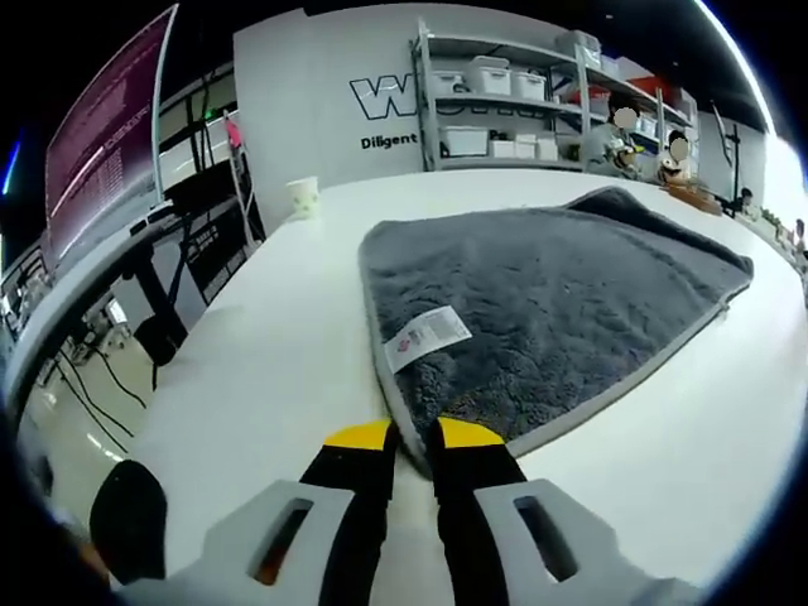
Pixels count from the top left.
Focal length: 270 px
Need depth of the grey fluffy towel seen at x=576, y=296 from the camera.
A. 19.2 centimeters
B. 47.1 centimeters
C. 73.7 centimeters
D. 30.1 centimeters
A
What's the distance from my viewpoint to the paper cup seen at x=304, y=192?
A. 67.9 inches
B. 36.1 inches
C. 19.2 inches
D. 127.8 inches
C
